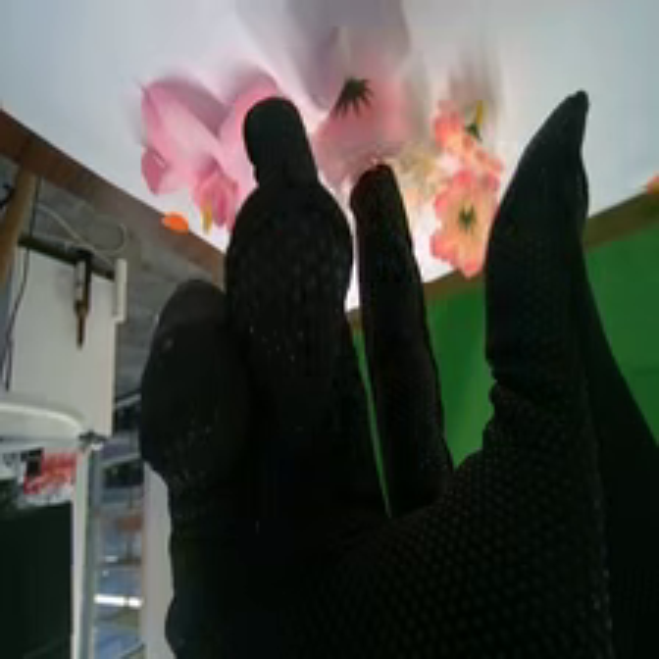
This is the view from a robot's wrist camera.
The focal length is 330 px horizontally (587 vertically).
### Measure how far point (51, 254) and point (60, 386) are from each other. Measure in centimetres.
About 39.5 centimetres, straight-line.

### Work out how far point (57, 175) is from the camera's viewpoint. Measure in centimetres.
Roughly 18.0 centimetres from the viewpoint.

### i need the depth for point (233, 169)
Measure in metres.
Around 0.167 metres.

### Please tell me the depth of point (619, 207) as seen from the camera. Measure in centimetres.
Roughly 27.0 centimetres.

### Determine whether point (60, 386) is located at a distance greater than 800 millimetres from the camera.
Yes

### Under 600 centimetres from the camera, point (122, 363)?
Yes

